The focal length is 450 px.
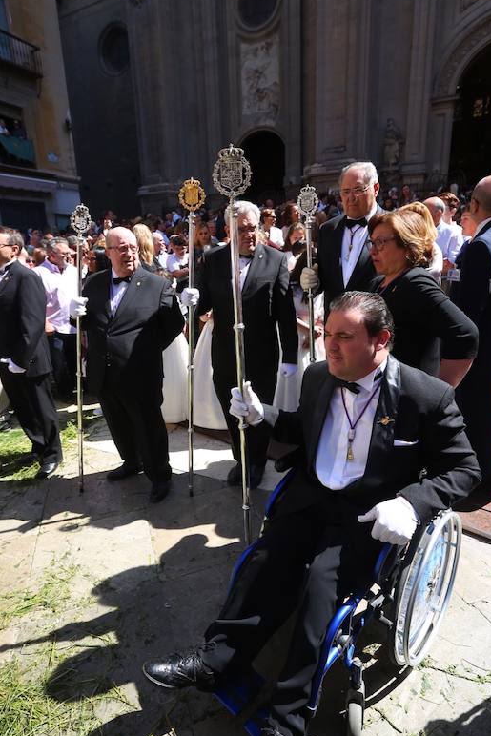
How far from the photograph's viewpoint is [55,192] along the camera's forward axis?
17.6 meters

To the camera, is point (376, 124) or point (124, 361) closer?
point (124, 361)

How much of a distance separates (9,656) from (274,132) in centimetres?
1825

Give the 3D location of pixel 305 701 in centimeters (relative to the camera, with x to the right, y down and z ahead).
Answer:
(23, 127, 176)

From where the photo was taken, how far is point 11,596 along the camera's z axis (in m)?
2.83

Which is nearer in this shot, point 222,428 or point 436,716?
point 436,716

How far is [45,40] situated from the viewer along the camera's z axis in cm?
1676

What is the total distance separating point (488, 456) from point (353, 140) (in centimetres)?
1377

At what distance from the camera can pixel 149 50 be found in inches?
641

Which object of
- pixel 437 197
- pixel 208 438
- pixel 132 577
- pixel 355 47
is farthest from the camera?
pixel 355 47

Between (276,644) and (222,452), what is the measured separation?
2.33 m

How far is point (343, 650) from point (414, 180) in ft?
50.3

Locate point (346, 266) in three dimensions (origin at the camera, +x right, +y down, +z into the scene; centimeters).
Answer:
(72, -73, 319)

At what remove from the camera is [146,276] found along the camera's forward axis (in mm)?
3524

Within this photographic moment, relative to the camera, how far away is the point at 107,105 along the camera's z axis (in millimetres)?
20836

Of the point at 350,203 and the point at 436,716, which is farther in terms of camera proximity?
the point at 350,203

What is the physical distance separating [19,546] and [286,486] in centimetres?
221

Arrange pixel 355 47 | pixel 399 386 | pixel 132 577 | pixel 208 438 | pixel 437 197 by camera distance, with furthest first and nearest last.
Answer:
1. pixel 355 47
2. pixel 437 197
3. pixel 208 438
4. pixel 132 577
5. pixel 399 386

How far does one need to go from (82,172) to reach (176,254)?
65.0 ft

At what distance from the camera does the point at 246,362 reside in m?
3.50

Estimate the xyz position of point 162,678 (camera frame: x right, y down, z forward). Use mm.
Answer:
(-360, 1337, 1979)

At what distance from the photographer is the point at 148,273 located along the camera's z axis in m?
3.56

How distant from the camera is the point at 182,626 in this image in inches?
99.5
